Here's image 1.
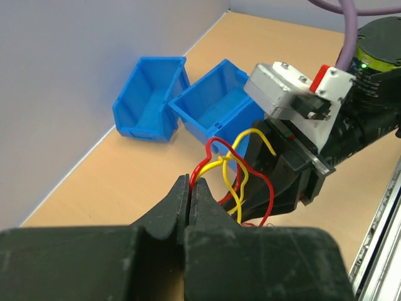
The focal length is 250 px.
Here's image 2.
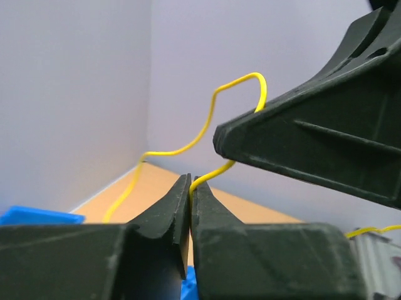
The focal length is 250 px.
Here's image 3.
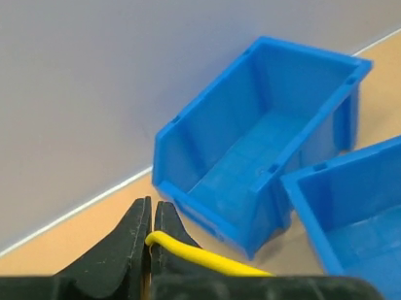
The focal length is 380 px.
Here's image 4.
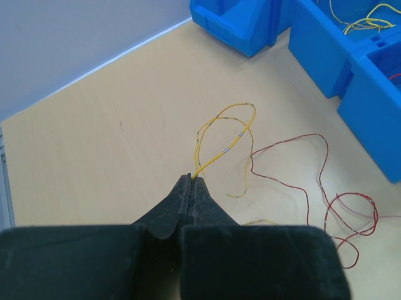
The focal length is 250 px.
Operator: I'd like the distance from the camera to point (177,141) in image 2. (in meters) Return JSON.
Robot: {"estimate_m": 0.864}
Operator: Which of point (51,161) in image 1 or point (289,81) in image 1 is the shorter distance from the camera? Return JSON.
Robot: {"estimate": "point (289,81) in image 1"}
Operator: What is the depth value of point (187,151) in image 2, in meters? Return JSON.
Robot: {"estimate_m": 0.864}
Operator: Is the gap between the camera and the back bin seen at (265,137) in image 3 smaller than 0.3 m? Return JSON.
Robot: {"estimate": false}
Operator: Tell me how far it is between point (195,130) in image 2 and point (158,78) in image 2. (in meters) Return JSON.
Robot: {"estimate_m": 0.206}
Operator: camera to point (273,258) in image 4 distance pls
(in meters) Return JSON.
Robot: {"estimate_m": 0.031}
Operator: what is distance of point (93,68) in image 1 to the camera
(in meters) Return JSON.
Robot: {"estimate_m": 0.643}
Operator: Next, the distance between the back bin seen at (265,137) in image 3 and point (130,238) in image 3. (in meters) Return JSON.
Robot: {"estimate_m": 0.456}
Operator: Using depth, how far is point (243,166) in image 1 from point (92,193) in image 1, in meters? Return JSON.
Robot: {"estimate_m": 0.547}
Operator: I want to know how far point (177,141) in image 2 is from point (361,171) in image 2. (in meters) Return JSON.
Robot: {"estimate_m": 0.776}
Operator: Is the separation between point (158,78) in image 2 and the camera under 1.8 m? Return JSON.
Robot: {"estimate": true}
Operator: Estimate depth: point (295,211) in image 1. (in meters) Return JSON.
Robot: {"estimate_m": 0.524}
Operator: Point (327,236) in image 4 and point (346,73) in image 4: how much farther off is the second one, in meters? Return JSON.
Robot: {"estimate_m": 0.292}
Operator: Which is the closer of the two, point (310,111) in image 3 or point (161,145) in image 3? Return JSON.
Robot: {"estimate": "point (161,145) in image 3"}
